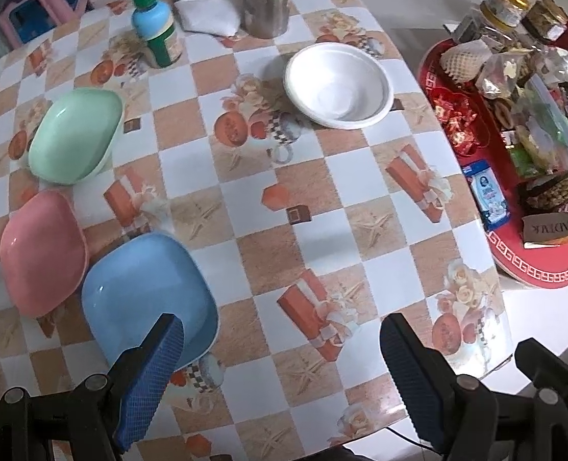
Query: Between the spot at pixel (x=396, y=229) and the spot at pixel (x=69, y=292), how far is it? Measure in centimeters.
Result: 37.5 cm
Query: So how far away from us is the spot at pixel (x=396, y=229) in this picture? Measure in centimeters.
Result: 34.5 cm
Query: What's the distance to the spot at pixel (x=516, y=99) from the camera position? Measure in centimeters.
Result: 56.4 cm
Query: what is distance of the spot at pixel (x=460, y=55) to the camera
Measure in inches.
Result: 22.0 in
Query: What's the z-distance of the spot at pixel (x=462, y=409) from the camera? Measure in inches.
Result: 2.5 in
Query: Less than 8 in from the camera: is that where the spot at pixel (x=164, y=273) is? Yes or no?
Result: no
